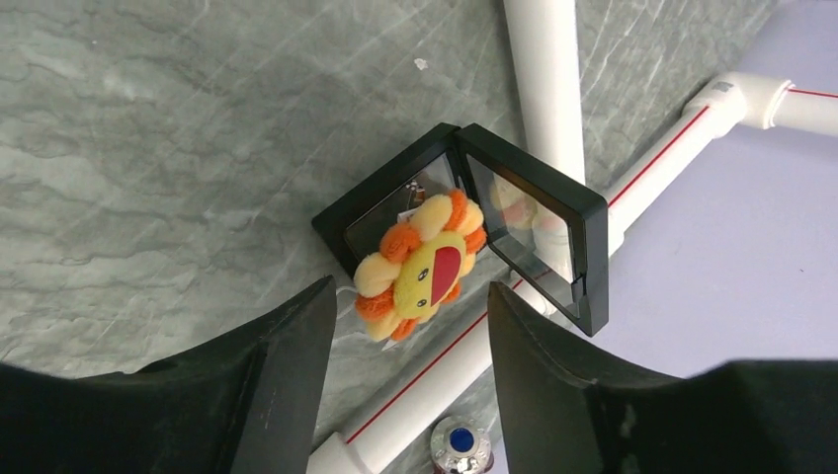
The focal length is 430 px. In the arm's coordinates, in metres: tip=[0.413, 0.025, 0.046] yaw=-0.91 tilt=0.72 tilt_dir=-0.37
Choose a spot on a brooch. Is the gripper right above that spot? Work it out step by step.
Brooch: pixel (423, 269)
Going straight down, the gripper lands at: (410, 288)
Gap right in the image ≈ 0.006 m
Gap up in the image ≈ 0.007 m
Image right, in the arm's axes = (cos(yaw), sin(yaw)) = (cos(-0.91), sin(-0.91)) = (0.614, -0.790)
Image up, in the arm's axes = (-sin(yaw), cos(yaw)) = (0.790, 0.614)
Move = gap right * image right + gap up * image up = 0.006 * (0.614, -0.790) + 0.007 * (0.790, 0.614) = (0.009, 0.000) m
Target = tip + move = (0.413, 0.025) + (0.009, 0.000) = (0.422, 0.025) m
Length of the move = sqrt(0.009^2 + 0.000^2) = 0.009 m
Lined up (within 0.02 m)? 0.009 < 0.02, so yes
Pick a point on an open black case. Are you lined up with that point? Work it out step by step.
Open black case: pixel (583, 247)
Going straight down, the gripper lands at: (410, 288)
Gap right in the image ≈ 0.037 m
Gap up in the image ≈ 0.023 m
Image right, in the arm's axes = (cos(yaw), sin(yaw)) = (cos(-0.91), sin(-0.91)) = (0.614, -0.790)
Image up, in the arm's axes = (-sin(yaw), cos(yaw)) = (0.790, 0.614)
Move = gap right * image right + gap up * image up = 0.037 * (0.614, -0.790) + 0.023 * (0.790, 0.614) = (0.041, -0.015) m
Target = tip + move = (0.413, 0.025) + (0.041, -0.015) = (0.454, 0.010) m
Length of the move = sqrt(0.041^2 + (-0.015)^2) = 0.044 m
Lined up (within 0.02 m)? 0.044 >= 0.02, so no
